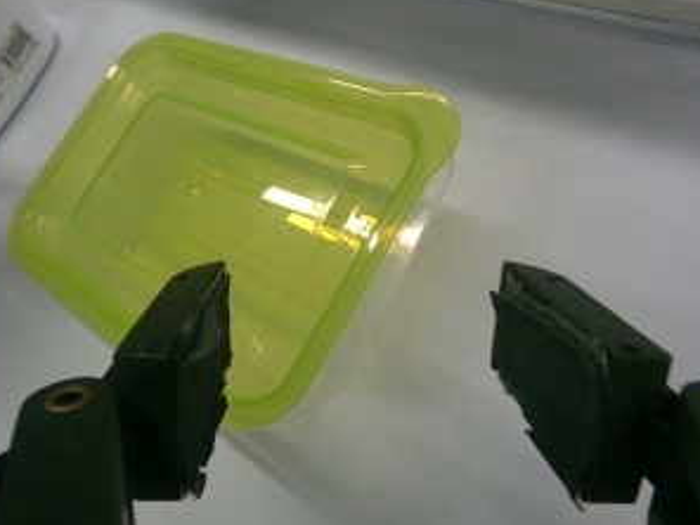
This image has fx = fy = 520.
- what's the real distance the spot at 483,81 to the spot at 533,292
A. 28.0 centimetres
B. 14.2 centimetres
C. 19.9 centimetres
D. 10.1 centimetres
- B.
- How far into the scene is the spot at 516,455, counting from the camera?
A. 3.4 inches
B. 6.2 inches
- B.
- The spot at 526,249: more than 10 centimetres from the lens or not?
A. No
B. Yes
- B.
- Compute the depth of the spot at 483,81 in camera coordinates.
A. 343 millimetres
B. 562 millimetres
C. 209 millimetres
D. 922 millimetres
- C.
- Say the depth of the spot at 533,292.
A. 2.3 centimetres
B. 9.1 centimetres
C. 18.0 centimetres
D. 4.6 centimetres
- B.
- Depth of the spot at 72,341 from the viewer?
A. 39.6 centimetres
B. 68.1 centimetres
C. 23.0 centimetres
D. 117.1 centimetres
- C.
